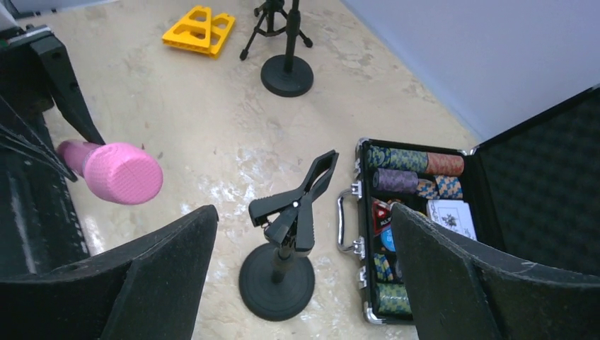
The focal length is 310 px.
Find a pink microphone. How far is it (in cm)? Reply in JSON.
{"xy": [119, 170], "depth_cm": 20.0}
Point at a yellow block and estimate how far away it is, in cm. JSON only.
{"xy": [188, 35], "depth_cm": 64.1}
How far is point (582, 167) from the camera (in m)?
0.416
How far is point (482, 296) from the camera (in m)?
0.078
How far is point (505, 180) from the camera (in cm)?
50.7
